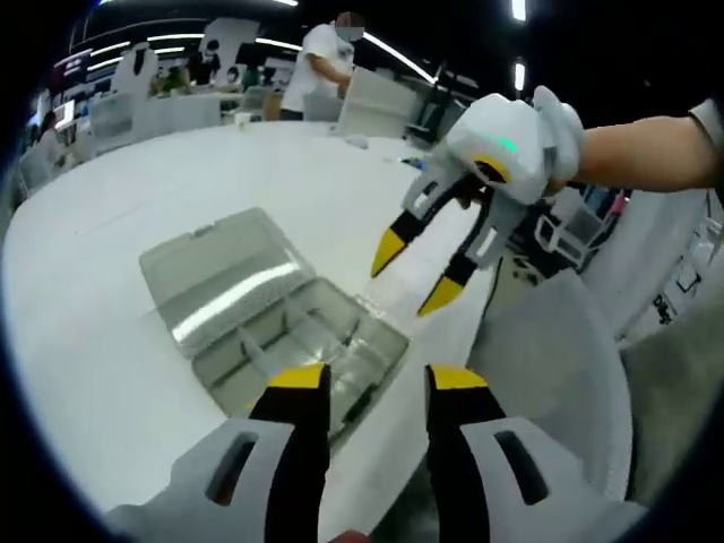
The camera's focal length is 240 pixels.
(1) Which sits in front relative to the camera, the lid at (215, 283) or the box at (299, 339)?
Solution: the lid
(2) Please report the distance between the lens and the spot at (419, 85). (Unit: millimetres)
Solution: 4325mm
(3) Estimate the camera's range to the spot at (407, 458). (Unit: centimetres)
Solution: 16.8cm
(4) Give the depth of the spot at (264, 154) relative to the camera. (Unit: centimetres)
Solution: 61.6cm
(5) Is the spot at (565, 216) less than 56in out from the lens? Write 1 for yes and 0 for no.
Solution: 0
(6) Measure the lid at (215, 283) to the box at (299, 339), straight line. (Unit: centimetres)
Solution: 10.4cm
